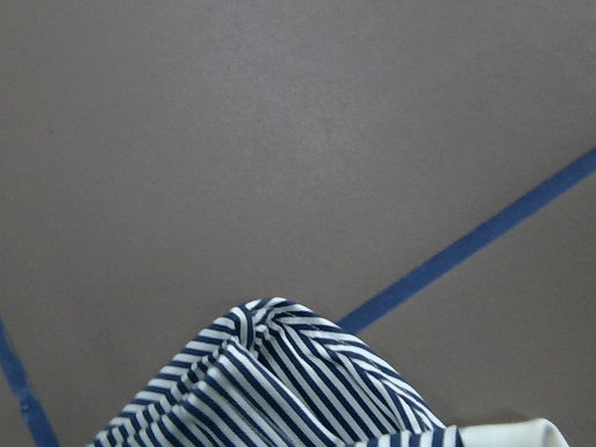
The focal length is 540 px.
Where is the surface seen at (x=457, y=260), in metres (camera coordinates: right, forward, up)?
(0.076, 0.259, -0.018)

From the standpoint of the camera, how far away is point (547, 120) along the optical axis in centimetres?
28.0

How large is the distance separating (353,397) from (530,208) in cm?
12.7

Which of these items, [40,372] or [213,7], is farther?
[213,7]

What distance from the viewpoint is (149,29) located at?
327 millimetres

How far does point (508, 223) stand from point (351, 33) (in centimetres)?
13.9

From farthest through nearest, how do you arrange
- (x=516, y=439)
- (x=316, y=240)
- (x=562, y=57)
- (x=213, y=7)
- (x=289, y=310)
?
(x=213, y=7), (x=562, y=57), (x=316, y=240), (x=289, y=310), (x=516, y=439)

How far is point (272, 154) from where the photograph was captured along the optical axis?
28.8cm

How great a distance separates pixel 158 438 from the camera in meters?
0.226

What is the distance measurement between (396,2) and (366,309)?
18.1 cm

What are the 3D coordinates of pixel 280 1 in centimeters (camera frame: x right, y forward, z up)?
(-1.0, 32.4, 13.2)

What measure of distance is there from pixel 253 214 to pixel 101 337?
0.097 metres

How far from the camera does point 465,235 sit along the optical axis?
10.35 inches

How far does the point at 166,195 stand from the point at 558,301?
0.200 metres

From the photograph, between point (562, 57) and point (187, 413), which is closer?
point (187, 413)

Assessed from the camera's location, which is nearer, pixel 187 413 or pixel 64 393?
pixel 187 413

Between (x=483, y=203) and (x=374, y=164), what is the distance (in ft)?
0.189

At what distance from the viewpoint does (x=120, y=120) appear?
1.004ft

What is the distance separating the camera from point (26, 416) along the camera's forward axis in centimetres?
25.3

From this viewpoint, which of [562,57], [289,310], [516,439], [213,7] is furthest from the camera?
[213,7]

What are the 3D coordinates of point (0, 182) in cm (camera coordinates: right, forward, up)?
(-16.7, 29.9, 2.3)

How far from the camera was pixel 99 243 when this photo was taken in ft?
0.921

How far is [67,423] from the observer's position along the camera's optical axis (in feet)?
0.819
